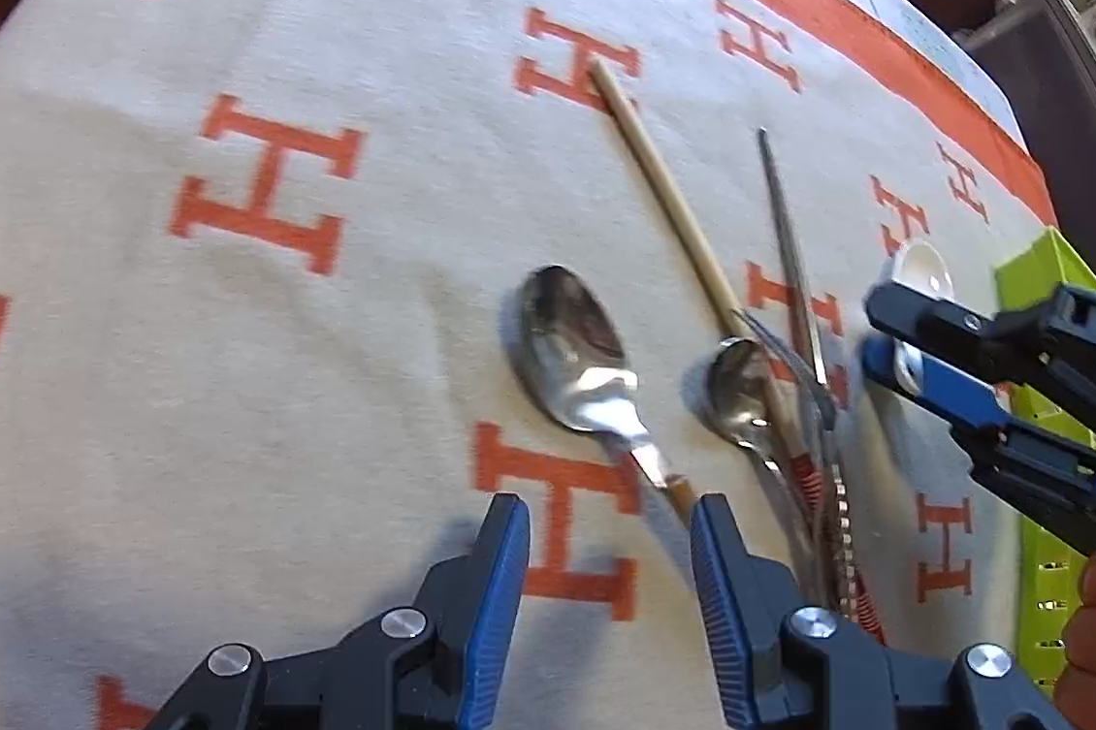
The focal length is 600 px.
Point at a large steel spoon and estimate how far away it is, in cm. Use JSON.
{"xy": [570, 362], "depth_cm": 14.8}
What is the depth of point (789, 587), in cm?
8.7
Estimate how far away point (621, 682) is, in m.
0.137
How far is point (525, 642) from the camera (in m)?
0.129
